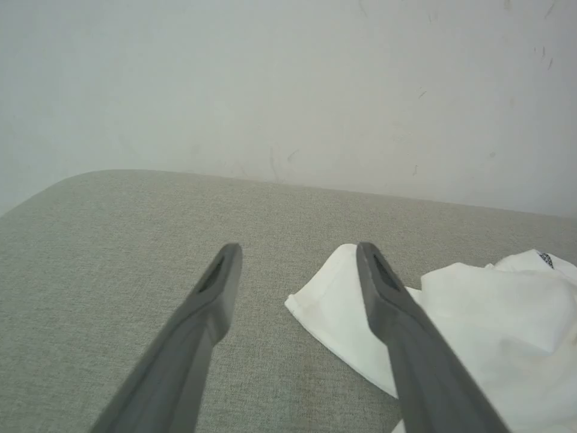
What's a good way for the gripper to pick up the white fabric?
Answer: Pinch a raised fold and lift gently.
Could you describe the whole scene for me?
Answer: Two dark gripper fingers reach over a grey, fabric-like surface. A crumpled piece of white cloth lies on the right side, partly behind one of the fingers. A plain, pale wall with a few faint marks fills the background.
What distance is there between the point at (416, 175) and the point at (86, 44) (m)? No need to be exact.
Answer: 0.60 meters or so.
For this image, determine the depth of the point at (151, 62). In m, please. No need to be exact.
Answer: Roughly 0.48 meters.
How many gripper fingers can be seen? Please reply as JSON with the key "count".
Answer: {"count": 2}
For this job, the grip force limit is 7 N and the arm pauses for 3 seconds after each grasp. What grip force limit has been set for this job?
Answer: 7 N
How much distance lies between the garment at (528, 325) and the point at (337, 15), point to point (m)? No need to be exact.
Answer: Estimated: 0.44 meters.
